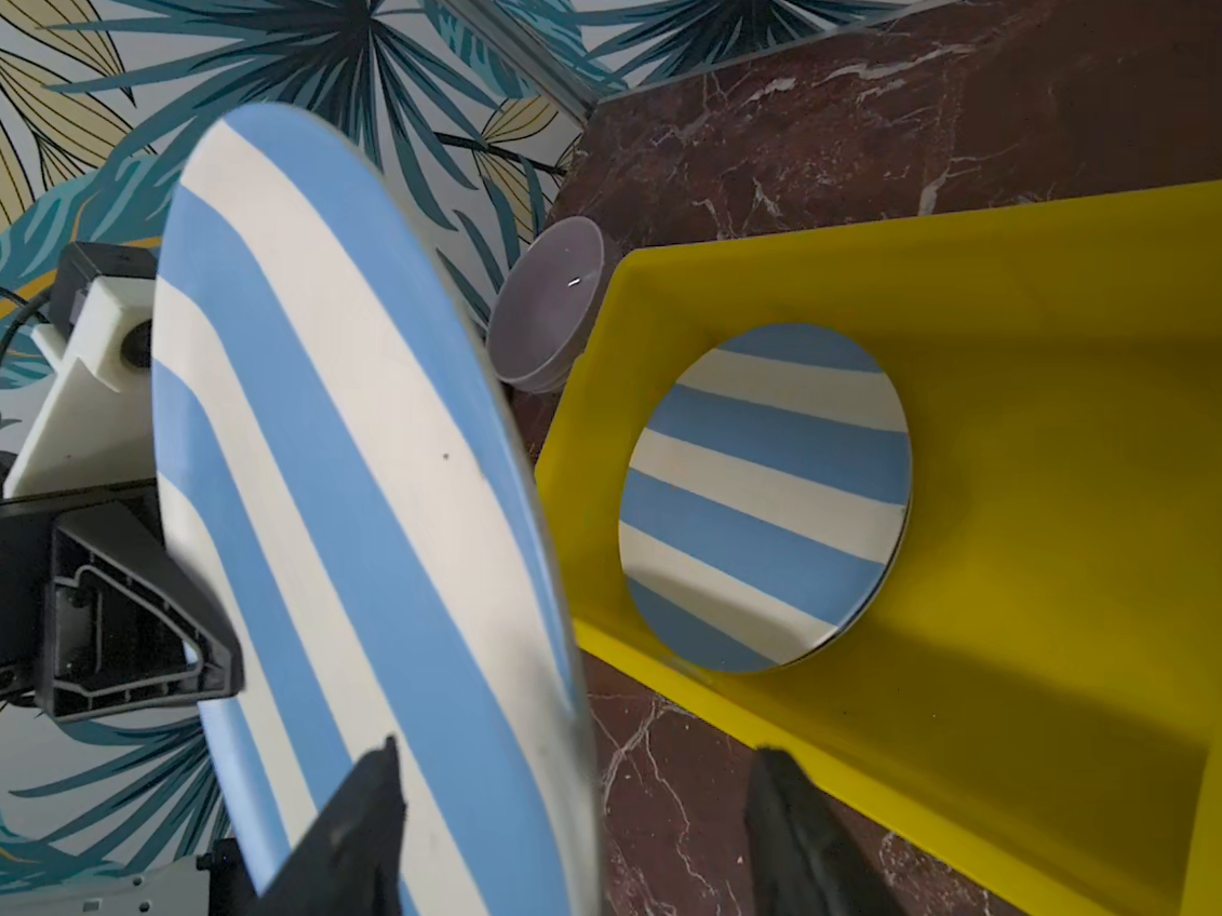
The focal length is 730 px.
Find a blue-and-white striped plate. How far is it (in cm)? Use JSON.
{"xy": [769, 468], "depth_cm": 43.6}
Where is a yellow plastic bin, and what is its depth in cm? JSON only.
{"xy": [1064, 679], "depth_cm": 31.6}
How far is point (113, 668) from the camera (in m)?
0.241
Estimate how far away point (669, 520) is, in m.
0.475
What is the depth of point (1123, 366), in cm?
34.7
